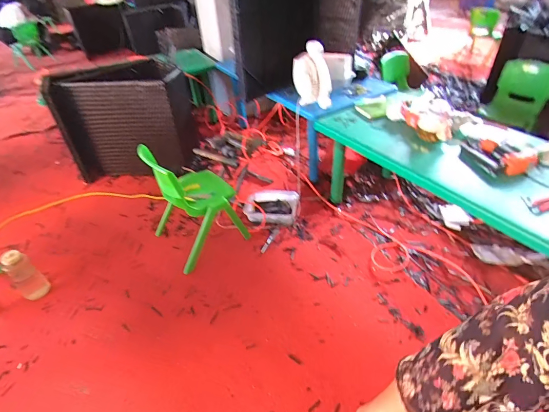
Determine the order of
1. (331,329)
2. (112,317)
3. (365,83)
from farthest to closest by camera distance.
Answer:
(365,83) → (112,317) → (331,329)

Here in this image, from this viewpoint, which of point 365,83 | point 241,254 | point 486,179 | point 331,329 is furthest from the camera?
point 365,83

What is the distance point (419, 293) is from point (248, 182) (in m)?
1.272

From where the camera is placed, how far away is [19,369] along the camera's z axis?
128.2 centimetres

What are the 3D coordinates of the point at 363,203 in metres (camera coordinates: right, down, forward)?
(0.534, -0.017, 1.965)

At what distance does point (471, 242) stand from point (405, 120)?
0.705 metres

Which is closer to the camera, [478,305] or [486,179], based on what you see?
[486,179]

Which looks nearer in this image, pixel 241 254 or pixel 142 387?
pixel 142 387

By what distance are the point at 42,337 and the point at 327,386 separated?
3.915 feet

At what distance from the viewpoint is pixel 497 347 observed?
31.0cm

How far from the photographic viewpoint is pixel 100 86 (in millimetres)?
2036

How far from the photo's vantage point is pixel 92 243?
6.099ft

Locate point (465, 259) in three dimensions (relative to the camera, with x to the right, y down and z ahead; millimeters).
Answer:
(919, 258, 1576)

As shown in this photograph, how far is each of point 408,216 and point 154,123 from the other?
170.4 cm

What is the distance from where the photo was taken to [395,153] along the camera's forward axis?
1384 mm

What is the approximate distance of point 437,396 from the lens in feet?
1.108

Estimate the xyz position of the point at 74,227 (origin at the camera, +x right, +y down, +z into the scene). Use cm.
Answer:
(-120.1, 13.1, 196.5)

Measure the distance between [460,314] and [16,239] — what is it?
2.393m

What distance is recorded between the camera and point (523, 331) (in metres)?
0.294

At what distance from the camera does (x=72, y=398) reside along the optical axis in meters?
1.185

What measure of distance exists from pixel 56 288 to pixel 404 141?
1.757 m

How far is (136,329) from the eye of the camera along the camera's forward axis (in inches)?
54.35

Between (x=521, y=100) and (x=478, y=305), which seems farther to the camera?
(x=521, y=100)
